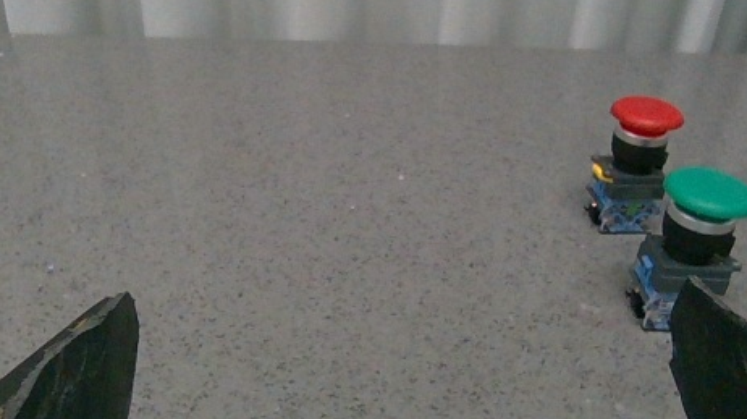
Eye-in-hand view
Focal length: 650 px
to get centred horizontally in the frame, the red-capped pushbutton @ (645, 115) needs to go left.
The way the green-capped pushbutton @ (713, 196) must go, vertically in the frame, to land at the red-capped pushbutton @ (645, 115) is up.
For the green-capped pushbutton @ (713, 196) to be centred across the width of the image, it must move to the left.
